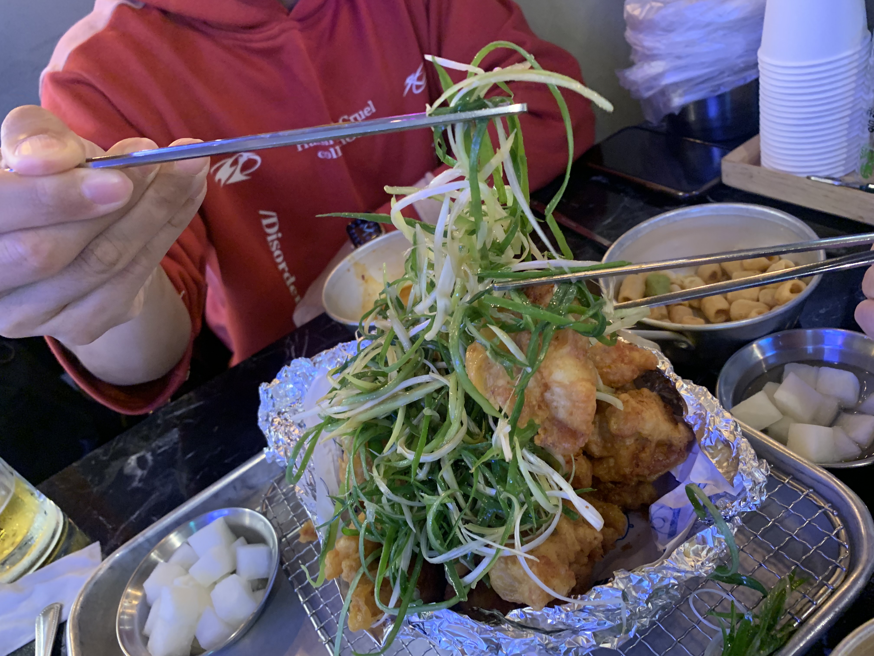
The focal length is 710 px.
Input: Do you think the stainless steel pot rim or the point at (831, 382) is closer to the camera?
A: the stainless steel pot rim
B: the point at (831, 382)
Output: B
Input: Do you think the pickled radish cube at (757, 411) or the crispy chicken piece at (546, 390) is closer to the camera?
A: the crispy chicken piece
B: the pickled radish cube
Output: A
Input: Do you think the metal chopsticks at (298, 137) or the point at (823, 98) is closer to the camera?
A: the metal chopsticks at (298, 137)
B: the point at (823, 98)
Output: A
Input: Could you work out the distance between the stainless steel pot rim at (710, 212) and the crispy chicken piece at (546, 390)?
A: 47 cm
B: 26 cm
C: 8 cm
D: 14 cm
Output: B
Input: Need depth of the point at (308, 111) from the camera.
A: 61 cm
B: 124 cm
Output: A
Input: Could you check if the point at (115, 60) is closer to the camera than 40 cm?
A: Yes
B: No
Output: B
